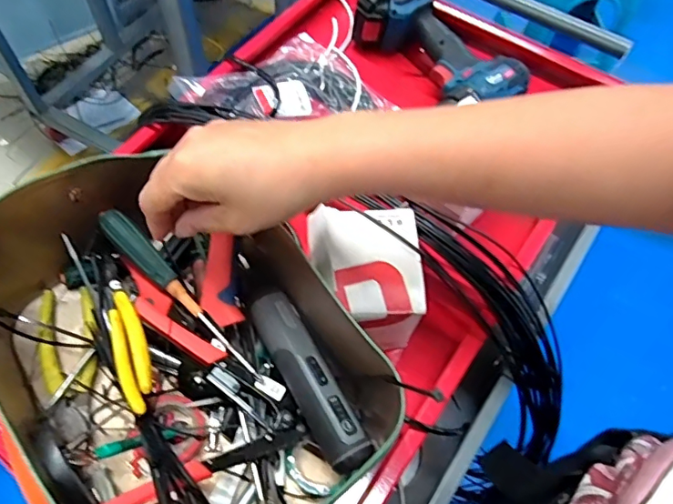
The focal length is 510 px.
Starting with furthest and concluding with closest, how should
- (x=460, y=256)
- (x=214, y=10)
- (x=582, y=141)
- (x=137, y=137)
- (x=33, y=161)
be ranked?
(x=214, y=10) > (x=33, y=161) > (x=137, y=137) > (x=460, y=256) > (x=582, y=141)

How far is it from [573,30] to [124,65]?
1.549 meters

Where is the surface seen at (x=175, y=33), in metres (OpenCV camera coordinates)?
(-0.294, -0.399, 0.913)

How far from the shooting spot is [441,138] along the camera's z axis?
0.957ft

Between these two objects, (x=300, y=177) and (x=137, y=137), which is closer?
(x=300, y=177)

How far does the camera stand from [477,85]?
0.585 metres

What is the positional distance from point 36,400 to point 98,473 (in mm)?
90

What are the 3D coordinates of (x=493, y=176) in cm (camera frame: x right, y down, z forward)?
(8.8, -4.3, 29.4)

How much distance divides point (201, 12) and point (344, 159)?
1.917 metres

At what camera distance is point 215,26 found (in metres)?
1.922

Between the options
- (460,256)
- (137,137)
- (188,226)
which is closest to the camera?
(188,226)

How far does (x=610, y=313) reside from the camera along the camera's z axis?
48.7 centimetres

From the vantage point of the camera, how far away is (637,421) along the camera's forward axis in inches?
19.03

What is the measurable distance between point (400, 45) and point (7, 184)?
1.468 metres

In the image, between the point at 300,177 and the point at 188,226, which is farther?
the point at 188,226

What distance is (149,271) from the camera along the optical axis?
16.00 inches

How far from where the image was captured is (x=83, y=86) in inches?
67.61

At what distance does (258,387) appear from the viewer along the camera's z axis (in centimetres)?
39.6

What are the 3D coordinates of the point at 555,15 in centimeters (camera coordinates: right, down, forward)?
(29.8, -32.4, 71.9)

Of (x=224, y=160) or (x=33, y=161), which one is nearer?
(x=224, y=160)

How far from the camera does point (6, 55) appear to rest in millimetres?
1344

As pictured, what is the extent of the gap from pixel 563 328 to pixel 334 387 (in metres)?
0.253

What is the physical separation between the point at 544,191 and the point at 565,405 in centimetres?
29.8
